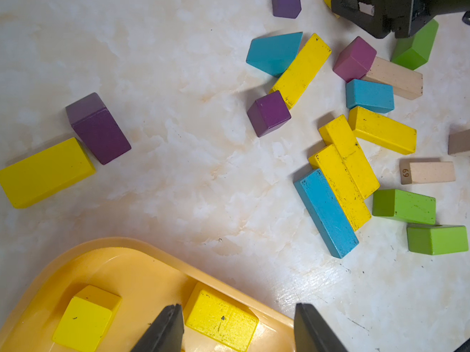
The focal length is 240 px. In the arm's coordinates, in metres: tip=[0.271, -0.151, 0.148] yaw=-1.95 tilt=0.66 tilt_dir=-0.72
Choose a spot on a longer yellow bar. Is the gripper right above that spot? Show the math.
Longer yellow bar: pixel (374, 127)
Going straight down, the gripper lands at: (209, 279)
Gap right in the image ≈ 0.202 m
Gap up in the image ≈ 0.142 m
Image right, in the arm's axes = (cos(yaw), sin(yaw)) = (cos(-1.95), sin(-1.95)) = (-0.370, -0.929)
Image up, in the arm's axes = (-sin(yaw), cos(yaw)) = (0.929, -0.370)
Move = gap right × image right + gap up × image up = 0.202 × (-0.370, -0.929) + 0.142 × (0.929, -0.370) = (0.057, -0.240) m
New position = tip + move = (0.271, -0.151) + (0.057, -0.240) = (0.328, -0.391) m
Distance to move = √(0.057² + (-0.240)²) = 0.247 m
Lined up (within 0.02 m)? 0.247 ≥ 0.02, so no
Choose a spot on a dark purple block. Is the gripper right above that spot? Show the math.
Dark purple block: pixel (267, 113)
Going straight down, the gripper lands at: (209, 279)
Gap right in the image ≈ 0.059 m
Gap up in the image ≈ 0.135 m
Image right, in the arm's axes = (cos(yaw), sin(yaw)) = (cos(-1.95), sin(-1.95)) = (-0.370, -0.929)
Image up, in the arm's axes = (-sin(yaw), cos(yaw)) = (0.929, -0.370)
Move = gap right × image right + gap up × image up = 0.059 × (-0.370, -0.929) + 0.135 × (0.929, -0.370) = (0.104, -0.105) m
New position = tip + move = (0.271, -0.151) + (0.104, -0.105) = (0.375, -0.256) m
Distance to move = √(0.104² + (-0.105)²) = 0.148 m
Lined up (within 0.02 m)? 0.148 ≥ 0.02, so no
